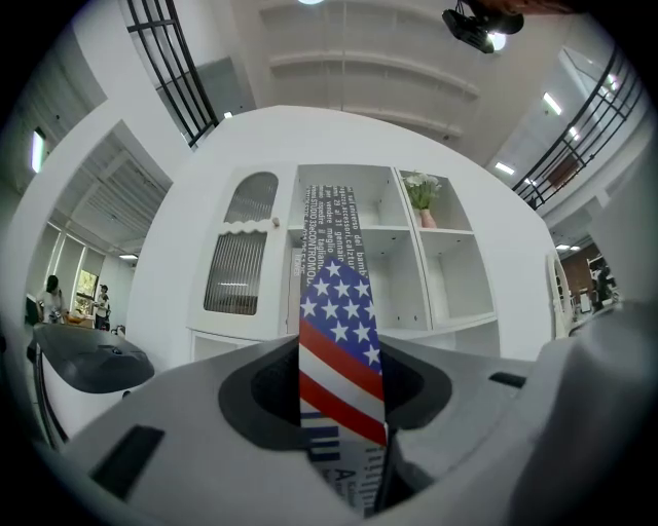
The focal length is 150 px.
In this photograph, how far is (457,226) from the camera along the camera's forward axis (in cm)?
54.6

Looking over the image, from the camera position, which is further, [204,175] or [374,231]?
[204,175]

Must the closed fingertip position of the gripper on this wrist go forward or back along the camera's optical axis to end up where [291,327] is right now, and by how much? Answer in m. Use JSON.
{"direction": "forward", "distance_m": 0.310}

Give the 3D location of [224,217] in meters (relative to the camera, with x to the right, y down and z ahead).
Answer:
(-0.370, -0.152, 0.463)

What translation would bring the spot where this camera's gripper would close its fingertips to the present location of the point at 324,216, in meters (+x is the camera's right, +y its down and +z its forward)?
(-0.014, -0.090, 0.013)

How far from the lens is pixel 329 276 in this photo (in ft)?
0.334

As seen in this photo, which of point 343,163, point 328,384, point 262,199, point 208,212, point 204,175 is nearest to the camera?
point 328,384

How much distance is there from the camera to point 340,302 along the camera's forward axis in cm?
9.5

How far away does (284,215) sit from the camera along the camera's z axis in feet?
1.506

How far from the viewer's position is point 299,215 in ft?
2.019

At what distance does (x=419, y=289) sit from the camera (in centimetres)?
40.3

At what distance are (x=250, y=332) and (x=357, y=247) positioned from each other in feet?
1.206

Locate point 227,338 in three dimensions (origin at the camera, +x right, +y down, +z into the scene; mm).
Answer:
(-273, 204, 338)

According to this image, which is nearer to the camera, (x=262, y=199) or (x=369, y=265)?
(x=262, y=199)

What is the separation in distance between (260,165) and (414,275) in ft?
2.344

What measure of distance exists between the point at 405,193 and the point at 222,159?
134.5cm

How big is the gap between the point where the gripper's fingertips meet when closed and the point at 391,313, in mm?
552

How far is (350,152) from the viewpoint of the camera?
0.899 metres

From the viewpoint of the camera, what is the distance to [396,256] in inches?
22.21

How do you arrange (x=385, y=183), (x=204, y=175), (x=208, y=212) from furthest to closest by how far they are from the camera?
1. (x=204, y=175)
2. (x=208, y=212)
3. (x=385, y=183)

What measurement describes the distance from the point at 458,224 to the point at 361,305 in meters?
0.702

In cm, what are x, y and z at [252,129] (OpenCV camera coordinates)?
(-75.2, -124.7, 111.3)

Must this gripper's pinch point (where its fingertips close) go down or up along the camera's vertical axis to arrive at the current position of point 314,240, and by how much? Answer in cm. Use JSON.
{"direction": "up", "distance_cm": 6.8}

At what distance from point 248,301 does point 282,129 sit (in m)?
1.421

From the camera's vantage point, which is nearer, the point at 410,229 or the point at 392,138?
the point at 410,229

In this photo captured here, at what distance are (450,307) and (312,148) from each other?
1236 mm

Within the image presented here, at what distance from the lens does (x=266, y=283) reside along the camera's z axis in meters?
0.384
